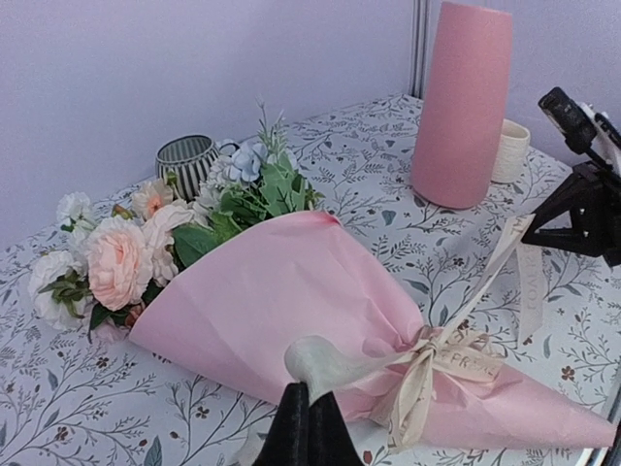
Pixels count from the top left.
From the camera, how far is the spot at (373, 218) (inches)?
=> 17.1
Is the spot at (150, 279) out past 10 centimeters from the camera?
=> Yes.
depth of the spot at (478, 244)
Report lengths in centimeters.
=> 38.6
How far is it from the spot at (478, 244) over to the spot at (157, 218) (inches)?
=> 14.6
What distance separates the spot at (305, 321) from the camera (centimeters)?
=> 24.1
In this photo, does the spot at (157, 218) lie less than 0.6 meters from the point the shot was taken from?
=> Yes.
